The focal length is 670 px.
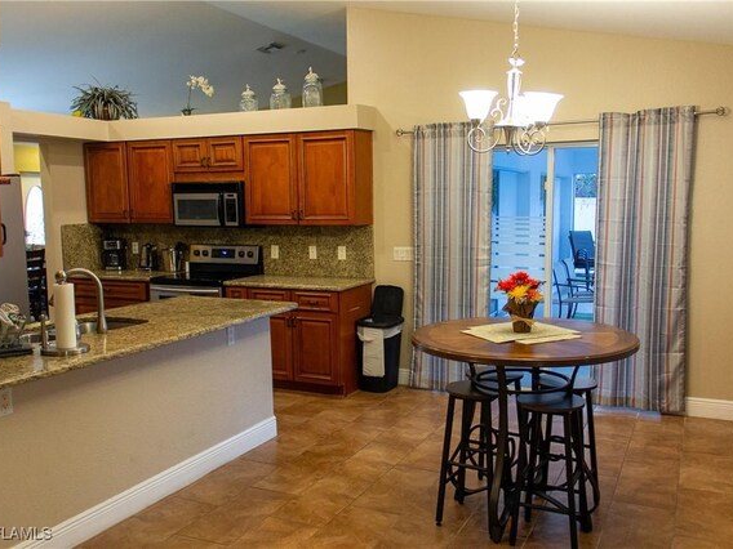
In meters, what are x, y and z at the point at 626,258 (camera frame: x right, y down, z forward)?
(1.81, -0.11, 4.64)

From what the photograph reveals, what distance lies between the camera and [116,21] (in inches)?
224

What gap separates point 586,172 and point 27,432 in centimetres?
400

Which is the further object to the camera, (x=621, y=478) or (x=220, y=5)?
(x=220, y=5)

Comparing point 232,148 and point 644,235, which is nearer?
point 644,235

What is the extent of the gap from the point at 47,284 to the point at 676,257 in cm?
562

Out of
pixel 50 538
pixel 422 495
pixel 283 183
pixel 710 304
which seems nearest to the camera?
pixel 50 538

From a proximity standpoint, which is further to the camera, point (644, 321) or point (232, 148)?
point (232, 148)

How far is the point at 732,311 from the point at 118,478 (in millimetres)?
3914

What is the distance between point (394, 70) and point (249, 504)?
3.49 meters

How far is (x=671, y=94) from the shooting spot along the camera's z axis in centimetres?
447

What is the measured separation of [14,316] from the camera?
288 centimetres

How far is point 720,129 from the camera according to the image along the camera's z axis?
14.3ft

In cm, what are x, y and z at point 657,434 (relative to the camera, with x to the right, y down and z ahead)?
(187, 103, 429)

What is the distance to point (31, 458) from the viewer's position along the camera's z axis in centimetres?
278

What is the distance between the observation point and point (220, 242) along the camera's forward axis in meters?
6.20

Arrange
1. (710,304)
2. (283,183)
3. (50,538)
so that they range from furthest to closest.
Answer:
(283,183) > (710,304) > (50,538)

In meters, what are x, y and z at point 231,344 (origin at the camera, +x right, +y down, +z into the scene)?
(-0.80, 0.42, 3.98)

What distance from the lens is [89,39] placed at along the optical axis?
597 centimetres

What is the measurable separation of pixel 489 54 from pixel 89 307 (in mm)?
4103

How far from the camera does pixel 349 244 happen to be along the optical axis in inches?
223

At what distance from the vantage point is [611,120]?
4.59 meters

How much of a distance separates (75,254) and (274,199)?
7.18 feet
